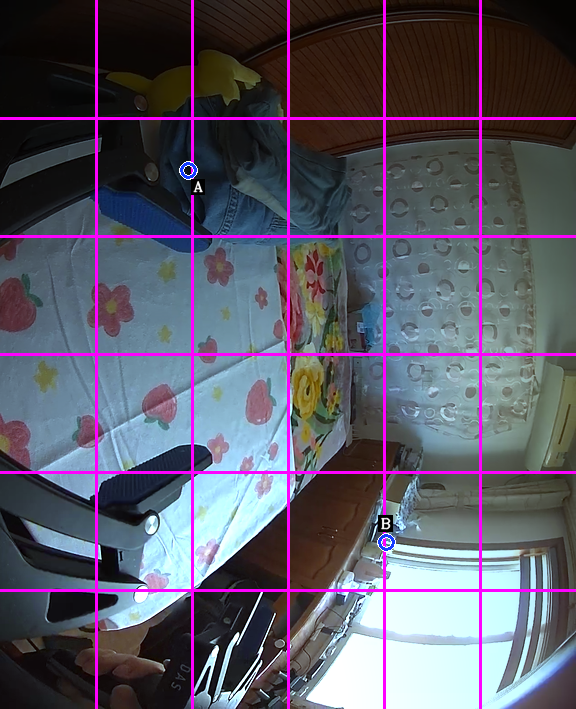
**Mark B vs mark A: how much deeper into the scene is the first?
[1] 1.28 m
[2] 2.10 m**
1

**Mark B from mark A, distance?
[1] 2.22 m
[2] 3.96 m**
1

